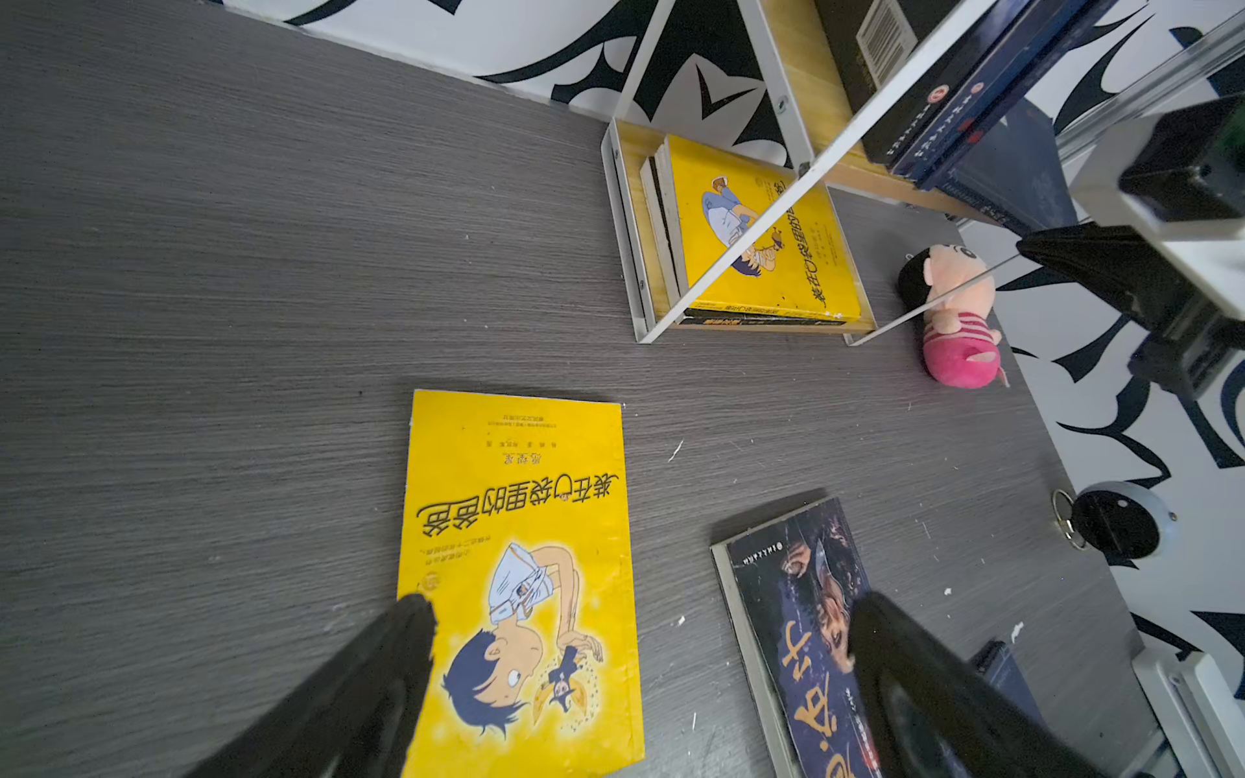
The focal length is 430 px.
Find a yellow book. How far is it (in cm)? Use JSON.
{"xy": [516, 533], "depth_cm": 27.6}
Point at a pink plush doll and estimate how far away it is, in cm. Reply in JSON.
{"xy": [961, 341], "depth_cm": 53.0}
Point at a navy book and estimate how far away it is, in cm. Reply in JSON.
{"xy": [1026, 47], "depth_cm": 18.1}
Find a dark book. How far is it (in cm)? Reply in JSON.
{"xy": [875, 30], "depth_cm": 22.1}
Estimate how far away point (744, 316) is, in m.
0.381
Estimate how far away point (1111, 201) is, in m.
0.179
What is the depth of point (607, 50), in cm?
43.7
